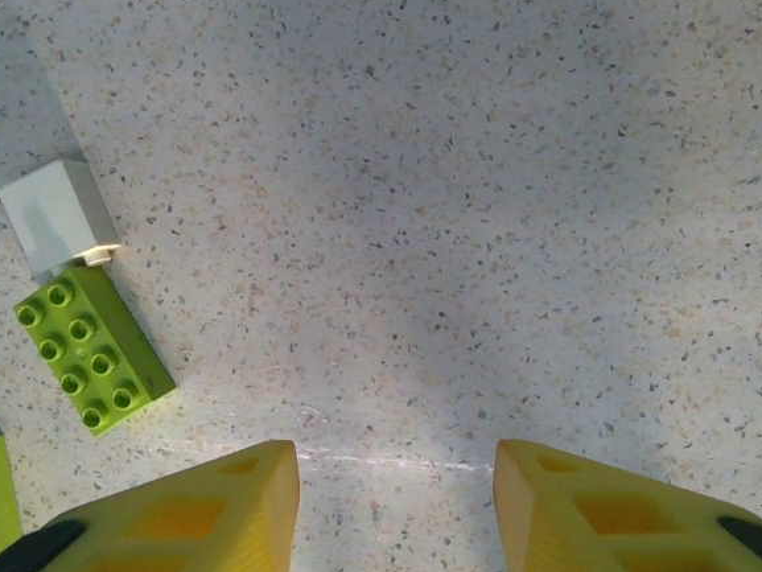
Suppose the image is mirrored so that its left and right trade places. Is the green lego at 93,350 then on the left or right side?
=> right
If the robot turned its wrist camera as little as possible so that the white lego at 60,214 just slipped out of view, would it turn right or left?
=> right
To bring the white lego at 60,214 and the gripper together by moving only the gripper, which way should it go in the camera view: right or left?
=> left
